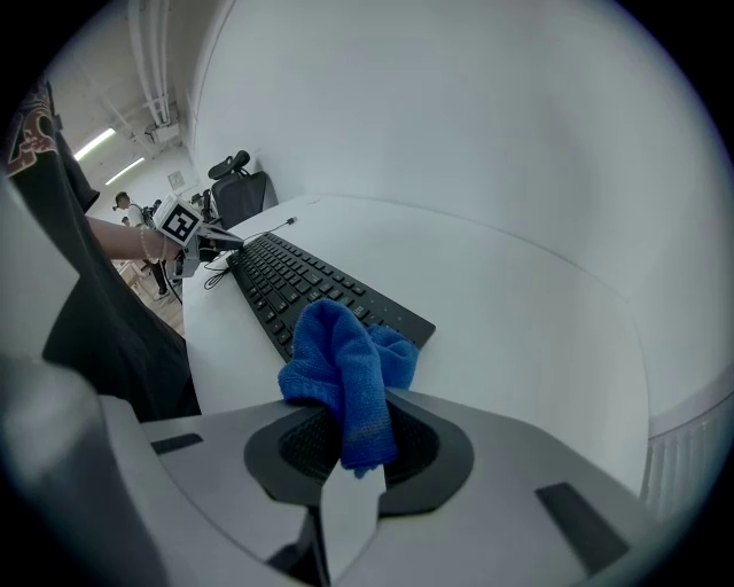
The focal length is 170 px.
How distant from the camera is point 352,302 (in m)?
0.201

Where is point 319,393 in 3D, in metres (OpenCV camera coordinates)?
(-0.023, 0.049, 0.081)

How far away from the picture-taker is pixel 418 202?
42.7cm

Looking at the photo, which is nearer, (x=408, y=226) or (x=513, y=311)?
(x=513, y=311)

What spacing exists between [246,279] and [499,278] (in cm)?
42.1

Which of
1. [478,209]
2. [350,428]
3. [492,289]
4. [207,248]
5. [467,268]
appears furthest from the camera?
[478,209]

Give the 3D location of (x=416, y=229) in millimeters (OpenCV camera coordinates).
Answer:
(112, -150, 349)

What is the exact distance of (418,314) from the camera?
203mm

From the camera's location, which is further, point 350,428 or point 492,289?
point 492,289

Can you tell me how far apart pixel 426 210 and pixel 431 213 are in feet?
0.088

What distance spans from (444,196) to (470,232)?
0.399ft

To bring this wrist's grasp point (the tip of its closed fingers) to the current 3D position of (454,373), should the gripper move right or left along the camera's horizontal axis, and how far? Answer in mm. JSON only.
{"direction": "right", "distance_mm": 95}

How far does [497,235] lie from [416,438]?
417 mm

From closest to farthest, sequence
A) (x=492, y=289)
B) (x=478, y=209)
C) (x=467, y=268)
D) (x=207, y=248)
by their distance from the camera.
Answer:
(x=492, y=289) < (x=467, y=268) < (x=207, y=248) < (x=478, y=209)

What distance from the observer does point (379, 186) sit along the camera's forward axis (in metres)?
0.476

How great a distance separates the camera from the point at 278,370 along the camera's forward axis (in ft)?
0.550

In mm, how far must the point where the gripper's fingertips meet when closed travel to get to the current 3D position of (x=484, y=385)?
129

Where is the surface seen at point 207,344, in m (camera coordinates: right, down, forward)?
(-0.234, 0.067, 0.199)

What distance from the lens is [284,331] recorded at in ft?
0.612

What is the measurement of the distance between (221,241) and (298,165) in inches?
22.96

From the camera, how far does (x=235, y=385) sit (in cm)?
15.7

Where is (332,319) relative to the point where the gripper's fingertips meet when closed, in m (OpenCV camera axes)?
(-0.014, -0.041, 0.000)

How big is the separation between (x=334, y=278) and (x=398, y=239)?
0.171 meters

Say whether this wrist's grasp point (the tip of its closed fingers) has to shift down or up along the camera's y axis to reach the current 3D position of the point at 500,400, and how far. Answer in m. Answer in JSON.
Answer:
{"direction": "down", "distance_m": 0.042}

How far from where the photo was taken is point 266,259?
29.8cm

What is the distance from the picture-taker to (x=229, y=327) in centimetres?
21.7
